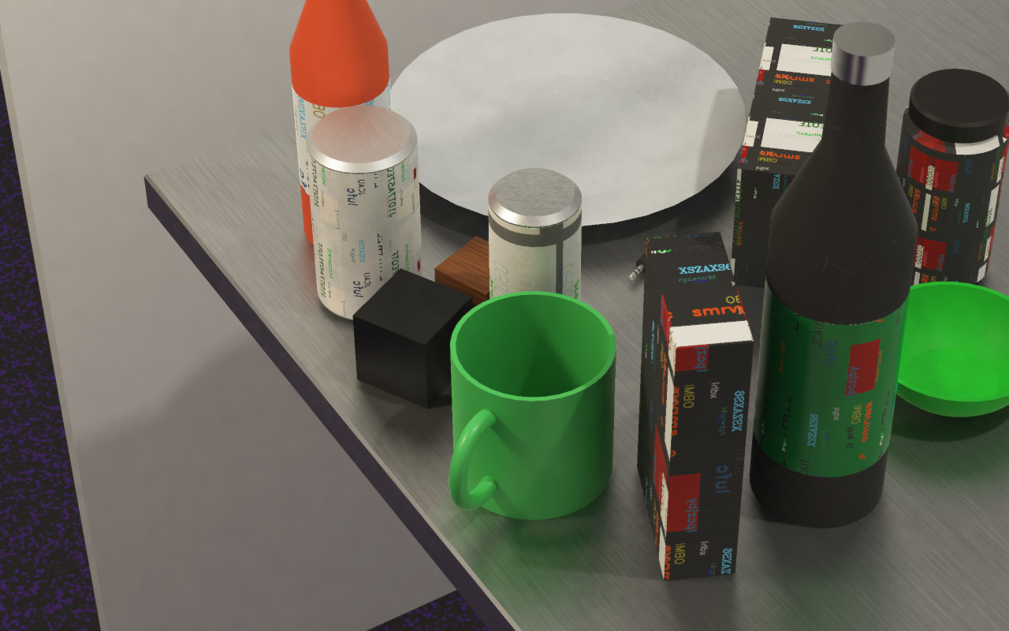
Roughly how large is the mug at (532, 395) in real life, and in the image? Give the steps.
Real span ≈ 12.8 cm
Edge pixels: (532, 519), (533, 291)
Span in the image = √((533 − 532)² + (519 − 291)²) = 228 px
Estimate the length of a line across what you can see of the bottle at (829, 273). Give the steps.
Real span ≈ 7.4 cm
Edge pixels: (767, 265), (910, 284)
Span in the image = √((910 − 767)² + (284 − 265)²) = 144 px
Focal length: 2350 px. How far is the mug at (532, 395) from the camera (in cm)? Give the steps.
Distance from the camera = focal length × real span / span in the image = 2350 × 12.8 / 228 = 131.9 cm
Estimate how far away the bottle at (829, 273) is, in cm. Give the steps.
Distance from the camera = focal length × real span / span in the image = 2350 × 7.4 / 144 = 120.8 cm
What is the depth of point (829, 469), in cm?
127.9
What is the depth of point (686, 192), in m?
1.51
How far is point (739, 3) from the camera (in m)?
1.71
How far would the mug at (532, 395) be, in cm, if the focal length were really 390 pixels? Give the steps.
Distance from the camera = focal length × real span / span in the image = 390 × 12.8 / 228 = 21.9 cm
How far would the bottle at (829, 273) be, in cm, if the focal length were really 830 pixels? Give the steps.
Distance from the camera = focal length × real span / span in the image = 830 × 7.4 / 144 = 42.7 cm
